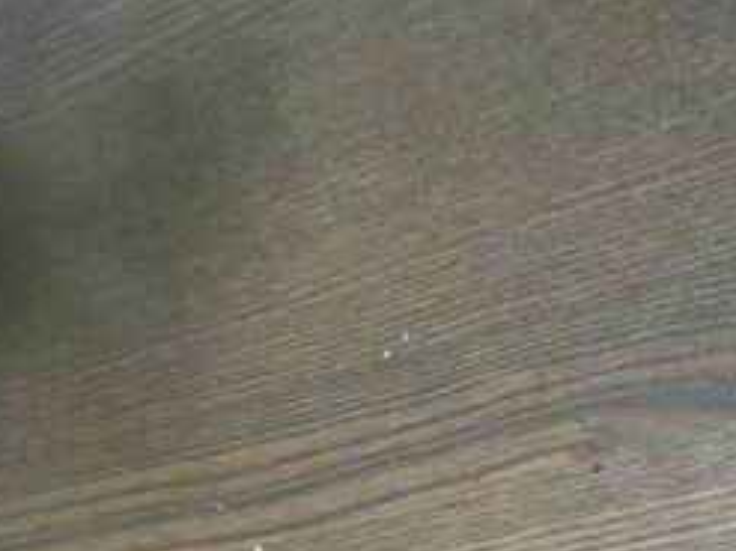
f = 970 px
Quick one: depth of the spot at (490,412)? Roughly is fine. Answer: around 30 centimetres
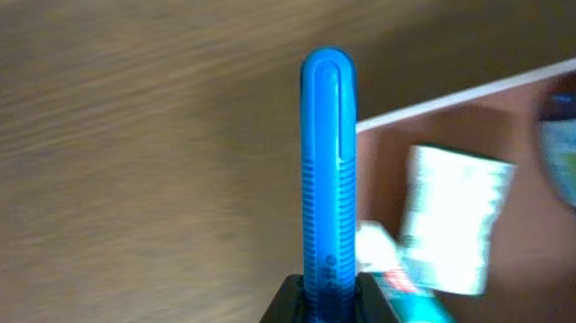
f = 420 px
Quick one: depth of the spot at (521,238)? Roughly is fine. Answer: around 27 centimetres
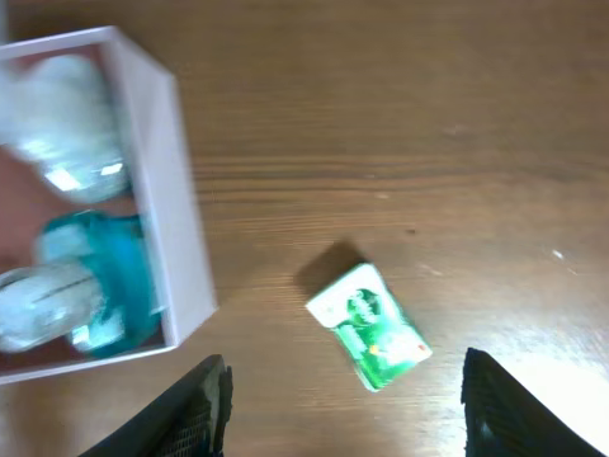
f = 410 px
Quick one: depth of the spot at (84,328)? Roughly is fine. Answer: around 20 centimetres
